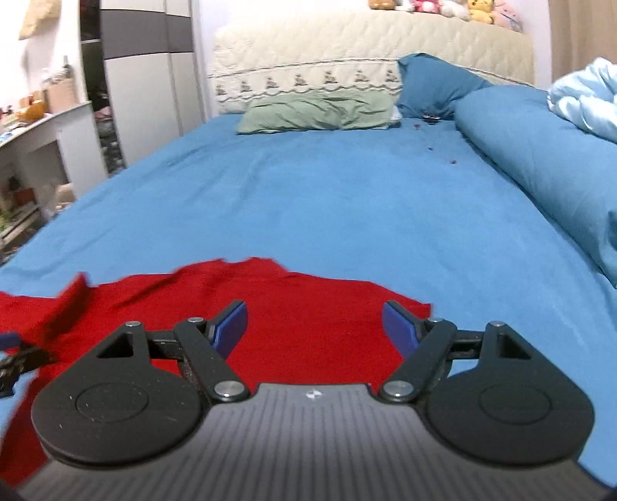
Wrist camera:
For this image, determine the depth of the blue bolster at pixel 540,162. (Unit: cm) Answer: About 39.6 cm
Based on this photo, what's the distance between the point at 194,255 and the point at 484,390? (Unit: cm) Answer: About 39.0 cm
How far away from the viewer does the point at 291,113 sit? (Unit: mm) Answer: About 1015 mm
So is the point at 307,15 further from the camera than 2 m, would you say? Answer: No
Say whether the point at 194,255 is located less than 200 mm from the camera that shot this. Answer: No
